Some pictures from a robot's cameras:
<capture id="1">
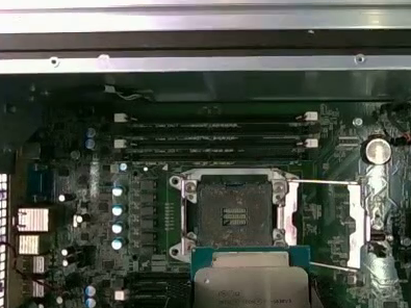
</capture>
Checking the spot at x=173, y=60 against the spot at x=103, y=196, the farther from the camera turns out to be the spot at x=103, y=196.
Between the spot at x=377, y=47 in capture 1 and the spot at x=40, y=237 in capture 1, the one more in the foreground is the spot at x=377, y=47 in capture 1.
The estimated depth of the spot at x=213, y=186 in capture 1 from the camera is 32.8 cm.
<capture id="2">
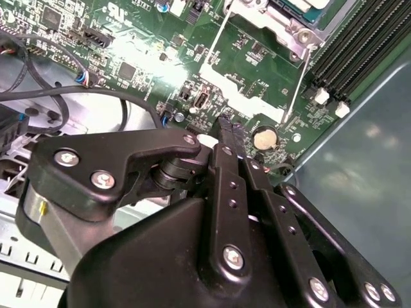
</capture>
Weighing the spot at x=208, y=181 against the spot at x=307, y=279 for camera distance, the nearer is the spot at x=307, y=279.
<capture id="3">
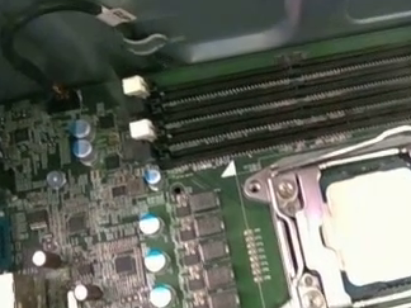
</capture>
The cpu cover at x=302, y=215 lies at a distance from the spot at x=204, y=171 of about 4.6 cm.
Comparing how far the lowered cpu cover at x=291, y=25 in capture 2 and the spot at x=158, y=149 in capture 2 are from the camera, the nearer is the spot at x=158, y=149 in capture 2.
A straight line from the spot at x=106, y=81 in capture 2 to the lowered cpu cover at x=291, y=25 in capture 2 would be 14.0 cm long.
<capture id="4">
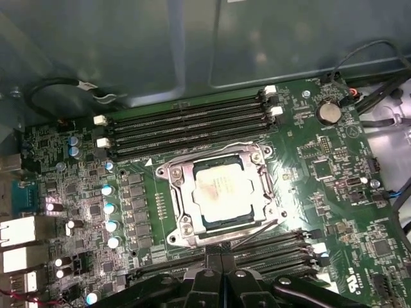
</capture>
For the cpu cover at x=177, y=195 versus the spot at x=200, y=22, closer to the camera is the spot at x=200, y=22.
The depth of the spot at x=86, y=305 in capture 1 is 33.0 cm.
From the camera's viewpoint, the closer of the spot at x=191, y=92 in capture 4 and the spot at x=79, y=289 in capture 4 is the spot at x=79, y=289 in capture 4.
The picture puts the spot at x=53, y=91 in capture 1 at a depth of 28.8 cm.
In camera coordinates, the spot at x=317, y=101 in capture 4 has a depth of 24.0 cm.
